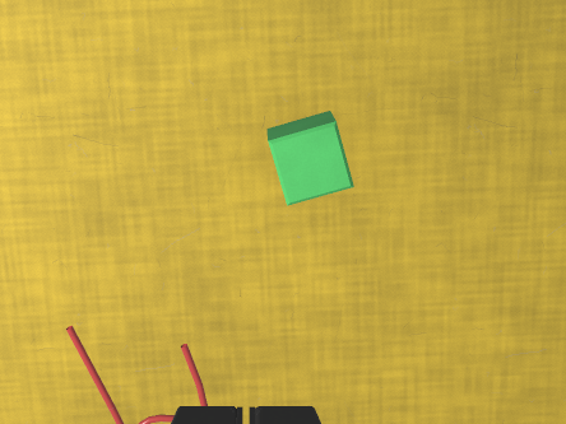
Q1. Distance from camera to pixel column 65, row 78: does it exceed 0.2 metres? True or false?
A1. True

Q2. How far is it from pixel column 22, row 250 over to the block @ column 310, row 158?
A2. That's roughly 0.140 metres.

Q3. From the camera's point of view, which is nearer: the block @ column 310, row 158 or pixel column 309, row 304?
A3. The block @ column 310, row 158 is closer to the camera.

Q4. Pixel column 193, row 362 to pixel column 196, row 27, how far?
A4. They're about 0.155 metres apart.

